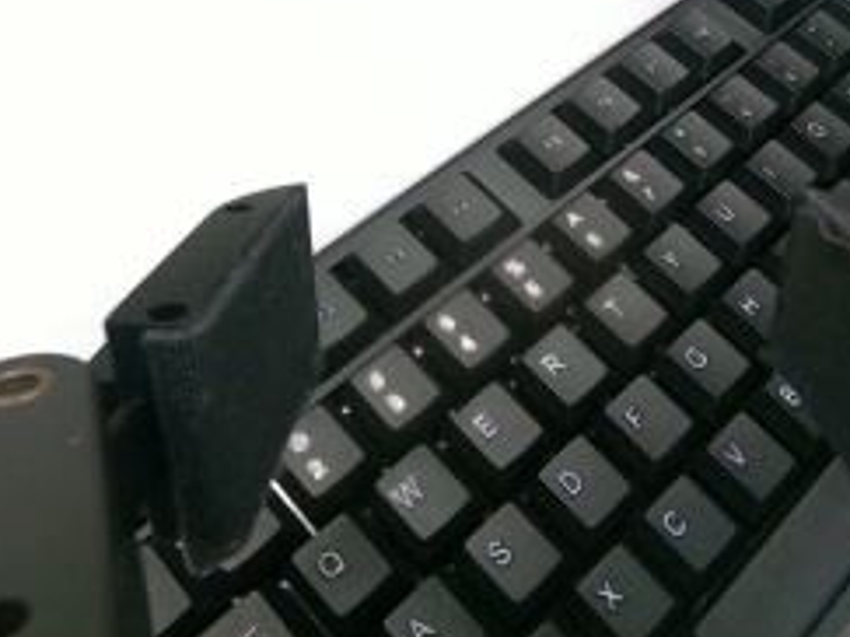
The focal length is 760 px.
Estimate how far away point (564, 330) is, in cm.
15.6
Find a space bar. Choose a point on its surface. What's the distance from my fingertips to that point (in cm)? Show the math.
Where the fingertips would meet: at (530, 278), depth ≈ 10.8 cm
Space bar: at (746, 635), depth ≈ 13.4 cm
Ahead = object depth − fingertip depth = 13.4 − 10.8 = 2.6 cm
Right of the fingertips ≈ 4.0 cm
Down from the fingertips ≈ 6.2 cm
Total distance = √(ahead² + right² + down²) = √(2.6² + 4.0² + 6.2²) = 7.8 cm
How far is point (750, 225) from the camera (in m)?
0.172
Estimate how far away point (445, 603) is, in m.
0.131
